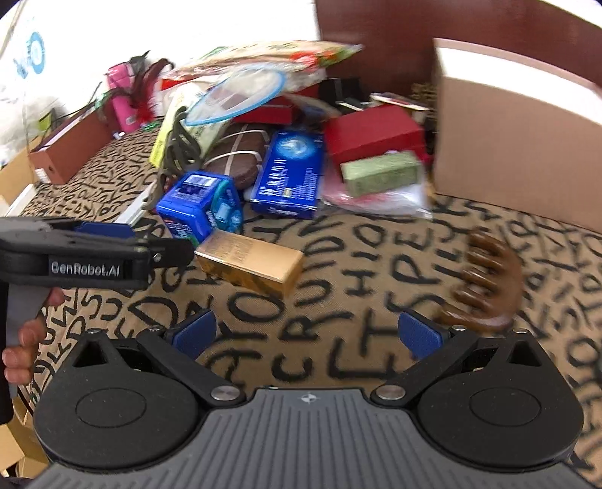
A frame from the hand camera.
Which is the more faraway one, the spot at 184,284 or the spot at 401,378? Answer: The spot at 184,284.
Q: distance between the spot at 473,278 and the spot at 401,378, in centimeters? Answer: About 14.1 centimetres.
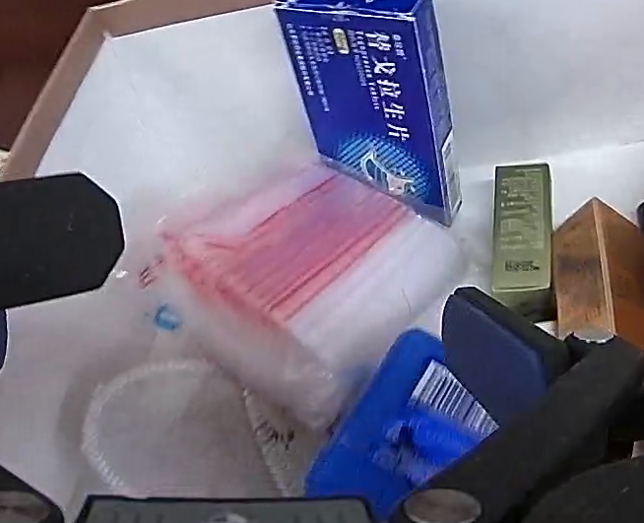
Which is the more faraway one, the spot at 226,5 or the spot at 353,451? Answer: The spot at 226,5.
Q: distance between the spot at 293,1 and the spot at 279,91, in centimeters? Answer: About 3.7 centimetres.
